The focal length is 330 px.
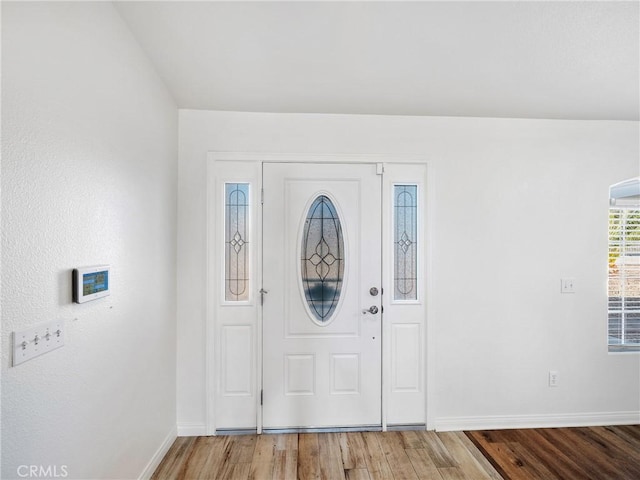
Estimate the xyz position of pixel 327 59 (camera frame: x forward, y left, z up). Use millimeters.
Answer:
(1802, -41, 996)

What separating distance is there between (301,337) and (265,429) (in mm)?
745

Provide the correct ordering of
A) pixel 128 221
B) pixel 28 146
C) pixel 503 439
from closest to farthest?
pixel 28 146, pixel 128 221, pixel 503 439

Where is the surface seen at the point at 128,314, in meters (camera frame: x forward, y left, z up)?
(1.69, 0.99, -0.39)

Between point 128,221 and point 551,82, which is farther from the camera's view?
point 551,82

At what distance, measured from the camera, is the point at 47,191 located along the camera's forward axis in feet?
3.60

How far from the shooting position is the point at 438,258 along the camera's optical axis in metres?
2.57

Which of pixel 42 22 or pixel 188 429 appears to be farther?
pixel 188 429

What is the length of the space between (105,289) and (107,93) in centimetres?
88

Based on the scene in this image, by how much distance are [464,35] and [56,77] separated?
68.4 inches

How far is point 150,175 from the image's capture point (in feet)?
6.46

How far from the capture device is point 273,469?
2.08 meters

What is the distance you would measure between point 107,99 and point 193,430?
2266 mm

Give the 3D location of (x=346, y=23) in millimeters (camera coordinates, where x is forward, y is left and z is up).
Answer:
(1508, -122, 1000)

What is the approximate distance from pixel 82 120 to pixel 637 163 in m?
3.80

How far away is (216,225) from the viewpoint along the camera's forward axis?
247cm

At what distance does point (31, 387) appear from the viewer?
104 centimetres

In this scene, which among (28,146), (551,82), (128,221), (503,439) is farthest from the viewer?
(503,439)

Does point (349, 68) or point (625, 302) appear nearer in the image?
point (349, 68)

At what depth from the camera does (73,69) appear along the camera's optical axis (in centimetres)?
123

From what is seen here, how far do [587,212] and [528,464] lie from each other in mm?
1931

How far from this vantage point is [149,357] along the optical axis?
196 cm

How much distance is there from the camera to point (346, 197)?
255 centimetres
